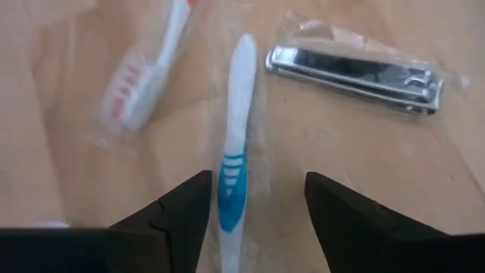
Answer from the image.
If the picture were rotated 90 degrees to the left, would the wrapped metal nail clipper near [352, 72] sit above or below the wrapped pink-and-white toothbrush near [140, 80]?
Answer: above
If the robot pushed the wrapped metal nail clipper near [352, 72] sideways toward the wrapped pink-and-white toothbrush near [140, 80], would it push to the left or right, as seen by the camera?
Answer: left
Cropping away the lower part of the picture bit by bit, which of the wrapped blue-and-white toothbrush near [233, 158] or the wrapped pink-and-white toothbrush near [140, 80] is the last to remain?
Answer: the wrapped pink-and-white toothbrush
Plotting raw top-origin pixel (x, y) centers on a standard y-up chart, which point sits nearer the chart's top, the wrapped blue-and-white toothbrush near [233, 158] or the wrapped pink-and-white toothbrush near [140, 80]?
Answer: the wrapped blue-and-white toothbrush
